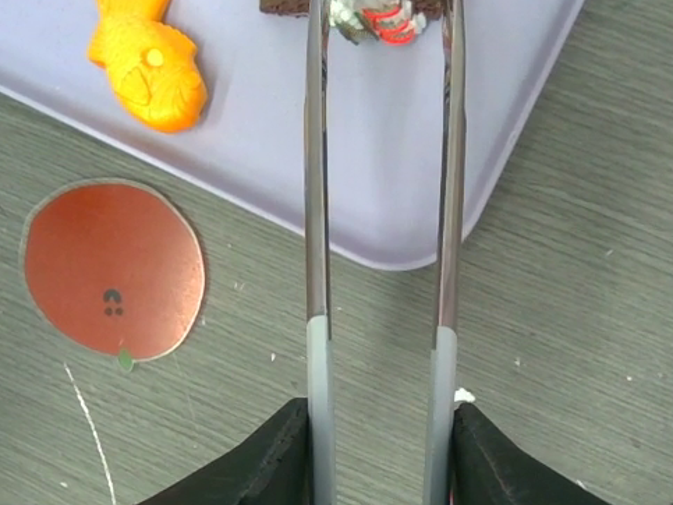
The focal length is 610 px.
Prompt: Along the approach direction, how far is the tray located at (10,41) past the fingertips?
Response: 0.176 m

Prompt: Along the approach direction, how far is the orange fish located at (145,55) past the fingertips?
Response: 0.148 m

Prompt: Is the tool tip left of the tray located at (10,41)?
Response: No

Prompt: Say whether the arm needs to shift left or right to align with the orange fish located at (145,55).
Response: Left

